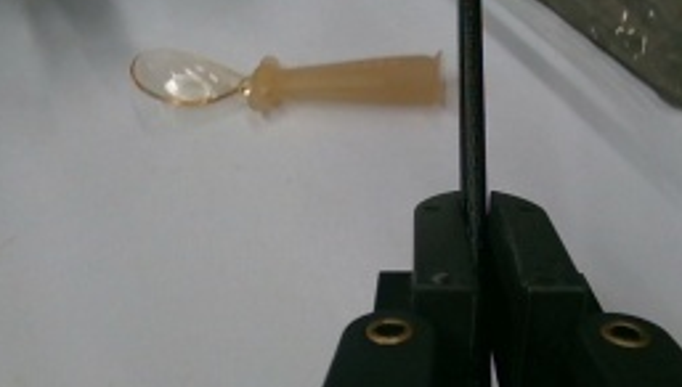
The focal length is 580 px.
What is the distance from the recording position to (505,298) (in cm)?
7.9

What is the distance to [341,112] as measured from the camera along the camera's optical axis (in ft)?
0.774

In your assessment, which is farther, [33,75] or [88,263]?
[33,75]

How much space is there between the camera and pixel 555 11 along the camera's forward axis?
0.239 metres

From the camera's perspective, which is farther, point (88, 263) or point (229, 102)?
point (229, 102)

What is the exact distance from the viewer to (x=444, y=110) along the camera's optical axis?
0.225 metres

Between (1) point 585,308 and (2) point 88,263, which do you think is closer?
(1) point 585,308

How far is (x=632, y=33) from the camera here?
0.663 ft

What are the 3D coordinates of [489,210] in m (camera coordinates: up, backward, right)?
(-0.003, -0.098, 0.026)

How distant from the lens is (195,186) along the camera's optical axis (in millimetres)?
230

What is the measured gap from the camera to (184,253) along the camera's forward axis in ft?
0.701

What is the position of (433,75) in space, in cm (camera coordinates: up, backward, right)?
(4.5, -21.9, 3.6)

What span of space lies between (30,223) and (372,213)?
134 millimetres

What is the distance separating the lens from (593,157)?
198 mm

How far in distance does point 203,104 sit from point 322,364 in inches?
5.09

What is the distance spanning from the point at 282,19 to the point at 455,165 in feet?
0.392

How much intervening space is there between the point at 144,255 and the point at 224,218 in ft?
0.100

